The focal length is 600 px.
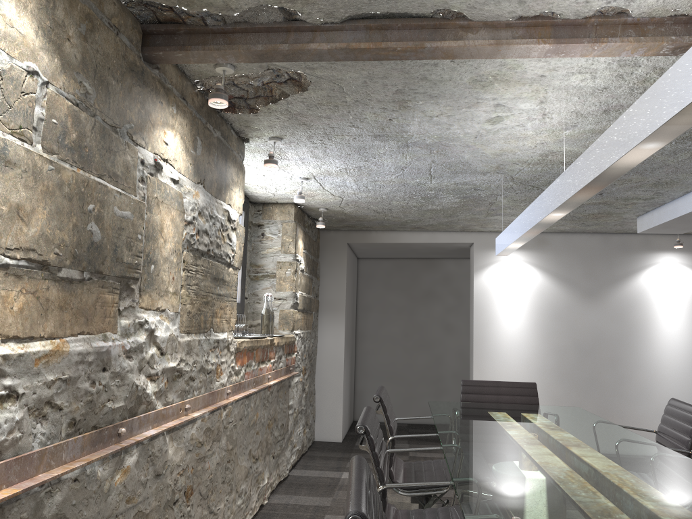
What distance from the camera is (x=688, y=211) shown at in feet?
13.7

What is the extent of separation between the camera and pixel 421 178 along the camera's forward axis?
400cm

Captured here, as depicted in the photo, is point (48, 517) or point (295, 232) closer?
point (48, 517)

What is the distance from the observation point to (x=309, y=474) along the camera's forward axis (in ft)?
15.3

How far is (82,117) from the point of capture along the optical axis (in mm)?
1648

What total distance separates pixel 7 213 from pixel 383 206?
12.4 ft

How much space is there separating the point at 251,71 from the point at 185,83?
0.27m

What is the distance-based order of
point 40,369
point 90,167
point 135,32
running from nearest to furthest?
point 40,369 < point 90,167 < point 135,32

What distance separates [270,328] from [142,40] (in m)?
2.44

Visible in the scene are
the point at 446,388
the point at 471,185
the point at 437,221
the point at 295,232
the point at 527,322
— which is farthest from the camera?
the point at 446,388

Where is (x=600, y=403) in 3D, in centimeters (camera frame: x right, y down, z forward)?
(246, 139, 580)

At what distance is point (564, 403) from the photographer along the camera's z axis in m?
5.83

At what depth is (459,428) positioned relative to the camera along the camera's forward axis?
273 cm

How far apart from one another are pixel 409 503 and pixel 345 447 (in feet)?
5.99

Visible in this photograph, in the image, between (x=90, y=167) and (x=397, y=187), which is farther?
(x=397, y=187)

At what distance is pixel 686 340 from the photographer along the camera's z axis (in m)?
5.79

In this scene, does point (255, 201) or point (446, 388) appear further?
point (446, 388)

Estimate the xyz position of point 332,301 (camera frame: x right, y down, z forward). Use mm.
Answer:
(-142, 434, 6163)

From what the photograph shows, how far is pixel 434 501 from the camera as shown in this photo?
284 cm

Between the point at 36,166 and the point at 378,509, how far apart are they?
44.3 inches

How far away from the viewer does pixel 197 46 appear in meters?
2.01

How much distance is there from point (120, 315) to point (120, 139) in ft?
1.81

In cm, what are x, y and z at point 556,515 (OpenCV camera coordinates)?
(52, 63, 149)
